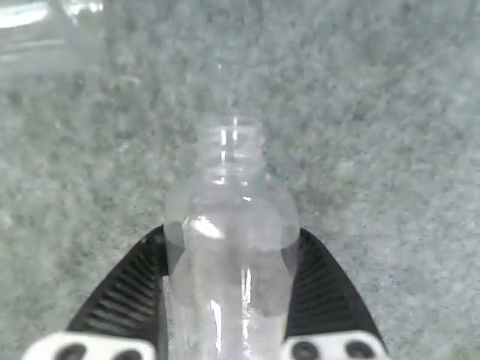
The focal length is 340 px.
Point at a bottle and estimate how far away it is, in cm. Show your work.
Pixel: (232, 228)
Edges: (166, 238), (297, 238)
Size in the image = 297 - 166 = 131 px
Real size ≈ 4.7 cm
Depth = focal length × real size / size in the image = 340 × 4.7 / 131 = 12.2 cm
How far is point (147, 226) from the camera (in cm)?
13.5
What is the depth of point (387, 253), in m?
0.15
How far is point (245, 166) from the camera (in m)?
0.12
